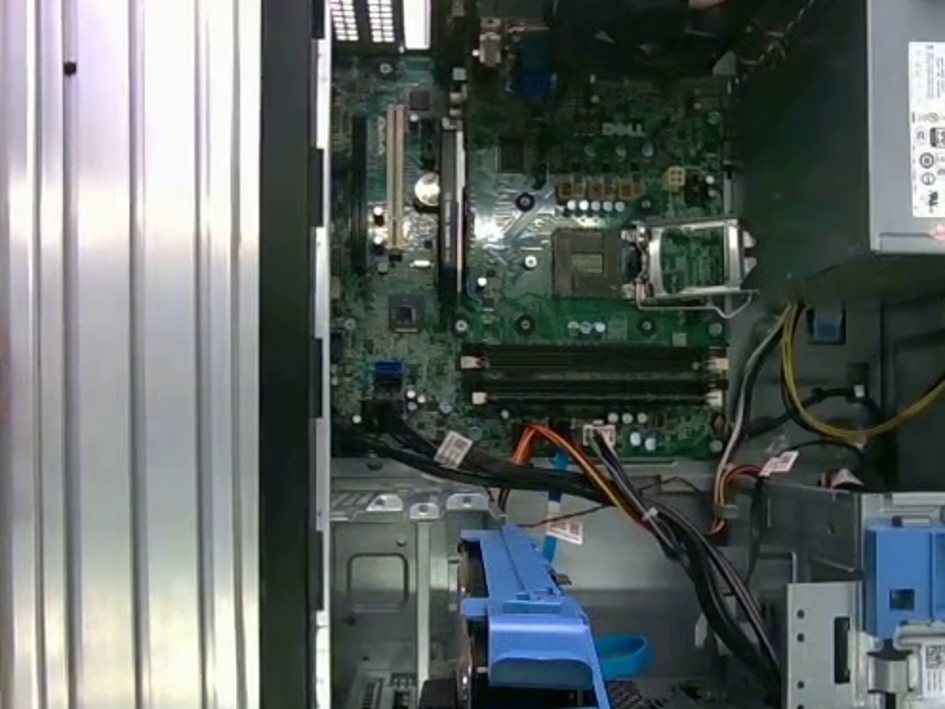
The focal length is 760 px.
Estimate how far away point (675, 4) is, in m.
0.349
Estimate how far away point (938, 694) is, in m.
0.325
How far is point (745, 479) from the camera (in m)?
0.435
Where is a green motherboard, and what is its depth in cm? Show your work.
Location: (597, 159)
Edges: (518, 423), (534, 101)
Apparent size = sqrt((534 - 518)^2 + (423 - 101)^2) = 322 px
Physical size ≈ 19.9 cm
Depth = focal length * physical size / apparent size = 760 * 19.9 / 322 = 47.0 cm
